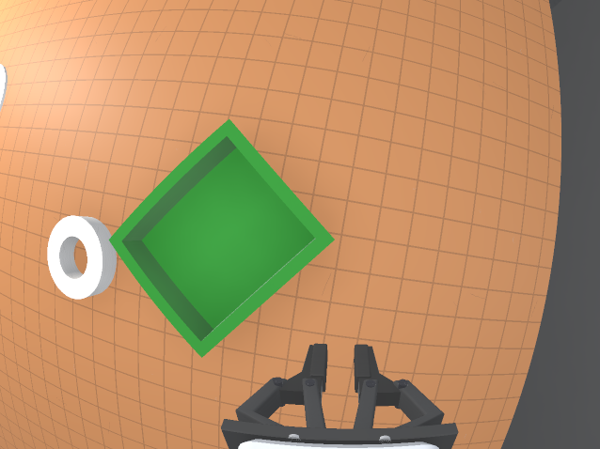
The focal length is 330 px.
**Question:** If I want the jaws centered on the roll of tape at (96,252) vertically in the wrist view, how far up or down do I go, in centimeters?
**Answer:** The gripper's vertical error to the roll of tape, expressed in its own frame, is 4.4 cm up.

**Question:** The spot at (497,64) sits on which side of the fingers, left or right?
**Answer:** Relative to the gripper, the spot at (497,64) is on the right.

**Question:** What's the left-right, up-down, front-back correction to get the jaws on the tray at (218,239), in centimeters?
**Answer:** The move that takes the tool tip to the tray, in its own frame, is 8.3 cm left, 4.6 cm up and 5.6 cm forward.

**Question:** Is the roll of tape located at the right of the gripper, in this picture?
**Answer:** No.

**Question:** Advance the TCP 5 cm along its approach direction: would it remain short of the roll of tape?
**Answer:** No.

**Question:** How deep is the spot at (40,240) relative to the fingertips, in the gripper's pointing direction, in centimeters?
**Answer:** Only counting the approach direction, the spot at (40,240) is forward of the fingertip plane by 4.2 cm.

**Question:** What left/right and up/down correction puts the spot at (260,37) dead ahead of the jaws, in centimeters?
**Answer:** Getting the TCP in line with the spot at (260,37) takes 6.2 cm left and 19.1 cm up.

